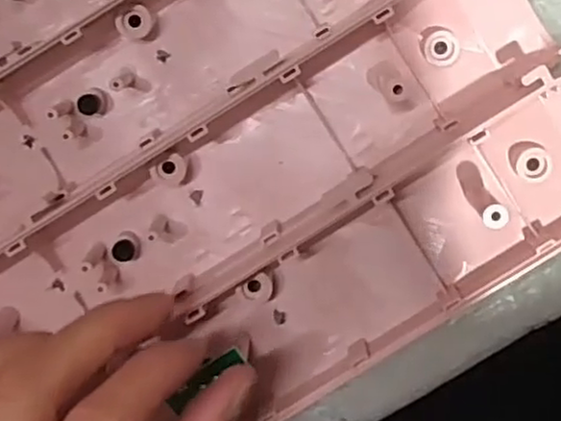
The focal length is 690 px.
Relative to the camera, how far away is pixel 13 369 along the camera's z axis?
19.0 centimetres

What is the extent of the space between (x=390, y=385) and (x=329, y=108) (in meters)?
0.102

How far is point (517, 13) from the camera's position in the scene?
8.92 inches

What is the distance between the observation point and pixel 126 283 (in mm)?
266

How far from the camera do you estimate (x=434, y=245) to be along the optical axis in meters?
0.244

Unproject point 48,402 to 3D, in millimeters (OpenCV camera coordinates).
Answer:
(-57, 46, 186)

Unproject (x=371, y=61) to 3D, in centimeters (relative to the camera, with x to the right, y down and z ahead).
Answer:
(3.4, -5.4, 24.4)

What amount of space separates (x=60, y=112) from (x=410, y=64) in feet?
0.420

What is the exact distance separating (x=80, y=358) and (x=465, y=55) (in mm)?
155

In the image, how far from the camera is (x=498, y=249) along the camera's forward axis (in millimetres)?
241

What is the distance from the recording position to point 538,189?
0.775ft

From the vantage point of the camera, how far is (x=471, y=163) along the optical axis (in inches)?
9.49

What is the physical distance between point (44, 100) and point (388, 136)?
0.128 metres

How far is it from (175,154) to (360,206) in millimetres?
70

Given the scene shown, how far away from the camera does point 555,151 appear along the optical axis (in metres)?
0.232

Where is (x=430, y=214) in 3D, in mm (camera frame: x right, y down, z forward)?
(54, 1, 244)

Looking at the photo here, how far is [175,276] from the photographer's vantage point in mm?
263

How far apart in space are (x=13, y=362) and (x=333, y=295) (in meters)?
0.107
